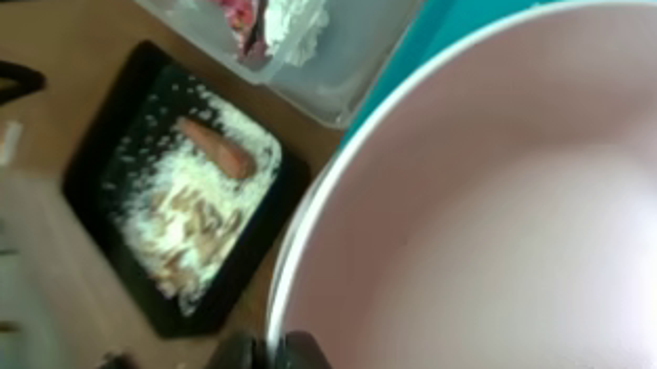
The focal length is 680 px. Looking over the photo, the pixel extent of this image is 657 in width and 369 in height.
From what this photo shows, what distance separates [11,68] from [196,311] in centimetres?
23.7

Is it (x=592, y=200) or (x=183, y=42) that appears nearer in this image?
(x=592, y=200)

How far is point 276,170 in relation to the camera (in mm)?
562

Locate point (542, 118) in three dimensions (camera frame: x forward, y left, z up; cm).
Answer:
(13.1, -4.0, 1.3)

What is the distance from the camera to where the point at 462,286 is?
0.14 metres

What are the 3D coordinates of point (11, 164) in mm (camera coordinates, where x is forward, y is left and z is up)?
(850, 411, 25)

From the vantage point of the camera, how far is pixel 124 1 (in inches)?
31.36

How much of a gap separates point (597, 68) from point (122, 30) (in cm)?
73.8

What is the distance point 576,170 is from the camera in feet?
0.45

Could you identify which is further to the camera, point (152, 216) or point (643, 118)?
point (152, 216)

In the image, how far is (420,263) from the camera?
0.13 m

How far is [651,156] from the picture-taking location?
136 mm

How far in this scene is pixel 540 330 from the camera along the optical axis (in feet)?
0.46

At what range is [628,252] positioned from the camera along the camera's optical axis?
0.460 feet

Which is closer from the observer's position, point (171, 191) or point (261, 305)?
point (261, 305)

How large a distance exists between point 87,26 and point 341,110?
0.46 m

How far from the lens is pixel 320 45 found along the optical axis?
0.56 meters

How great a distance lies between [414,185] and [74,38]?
816 millimetres

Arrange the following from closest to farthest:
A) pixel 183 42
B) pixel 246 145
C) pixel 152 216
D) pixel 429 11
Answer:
pixel 429 11, pixel 246 145, pixel 152 216, pixel 183 42

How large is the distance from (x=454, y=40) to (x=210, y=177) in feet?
0.81

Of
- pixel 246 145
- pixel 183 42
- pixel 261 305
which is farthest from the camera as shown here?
pixel 183 42

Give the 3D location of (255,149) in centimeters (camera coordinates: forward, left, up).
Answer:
(58.3, 6.4, 3.0)

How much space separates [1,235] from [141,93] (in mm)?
278
